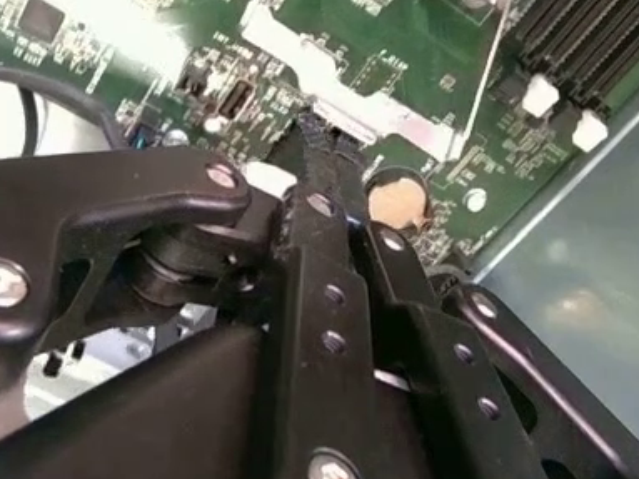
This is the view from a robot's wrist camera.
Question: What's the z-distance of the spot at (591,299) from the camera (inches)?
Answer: 7.5 in

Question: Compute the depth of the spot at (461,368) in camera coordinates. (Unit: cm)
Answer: 9.5 cm

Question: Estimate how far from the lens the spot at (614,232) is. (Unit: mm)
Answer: 195 mm

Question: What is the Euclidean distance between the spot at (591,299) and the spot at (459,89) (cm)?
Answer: 7.2 cm

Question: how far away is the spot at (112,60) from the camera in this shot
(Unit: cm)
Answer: 19.0 cm

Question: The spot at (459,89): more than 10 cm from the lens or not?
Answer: Yes

